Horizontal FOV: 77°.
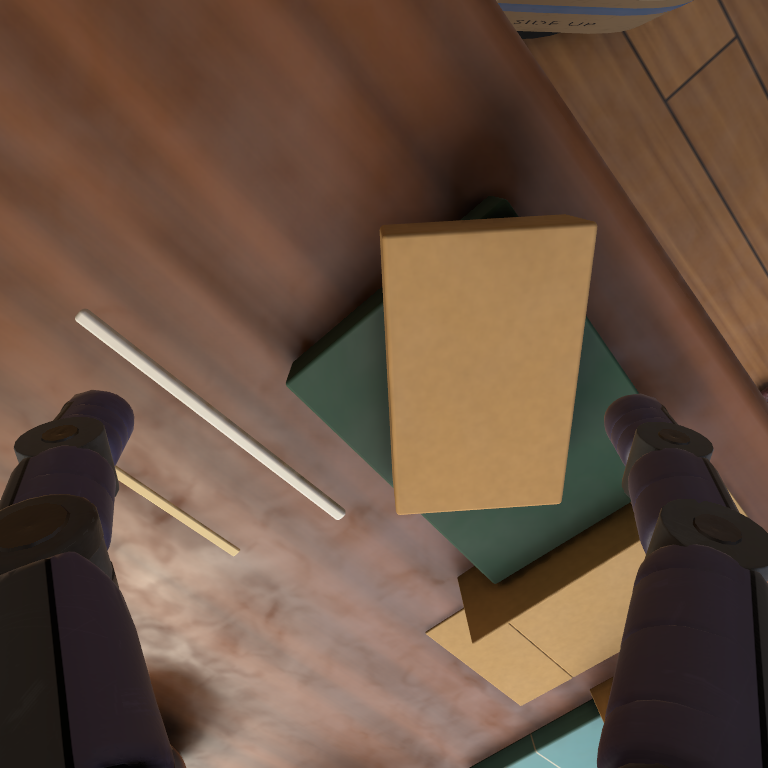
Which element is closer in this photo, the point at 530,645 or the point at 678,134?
the point at 530,645

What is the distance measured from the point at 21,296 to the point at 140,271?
6.1 centimetres

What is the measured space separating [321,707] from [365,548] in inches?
6.57

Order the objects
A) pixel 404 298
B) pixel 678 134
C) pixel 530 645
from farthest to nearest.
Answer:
pixel 678 134 → pixel 530 645 → pixel 404 298

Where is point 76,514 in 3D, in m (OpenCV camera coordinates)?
(-0.052, 0.022, 0.082)

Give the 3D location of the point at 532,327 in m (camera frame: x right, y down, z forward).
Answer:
(0.059, -0.023, 0.192)

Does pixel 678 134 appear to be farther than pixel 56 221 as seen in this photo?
Yes

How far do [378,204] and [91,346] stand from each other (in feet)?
0.535

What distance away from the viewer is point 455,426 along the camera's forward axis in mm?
210

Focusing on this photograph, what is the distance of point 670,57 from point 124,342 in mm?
1014

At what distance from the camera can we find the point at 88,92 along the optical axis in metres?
0.201

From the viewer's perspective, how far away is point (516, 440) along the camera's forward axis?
214 millimetres

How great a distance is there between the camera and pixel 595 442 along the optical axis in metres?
0.252

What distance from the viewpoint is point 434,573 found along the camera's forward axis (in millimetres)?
324

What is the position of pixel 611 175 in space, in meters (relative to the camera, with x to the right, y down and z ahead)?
(0.109, -0.100, 0.229)

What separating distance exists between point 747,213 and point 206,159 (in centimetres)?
109.4

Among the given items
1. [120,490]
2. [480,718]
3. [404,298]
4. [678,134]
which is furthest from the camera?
[678,134]

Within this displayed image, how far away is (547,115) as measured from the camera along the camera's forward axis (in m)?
0.213

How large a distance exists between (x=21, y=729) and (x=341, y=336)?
0.183m

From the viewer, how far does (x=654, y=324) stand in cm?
25.6

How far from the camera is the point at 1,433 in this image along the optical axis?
266 millimetres

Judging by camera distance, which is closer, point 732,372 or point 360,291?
point 360,291

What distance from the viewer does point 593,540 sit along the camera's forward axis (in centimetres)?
27.1
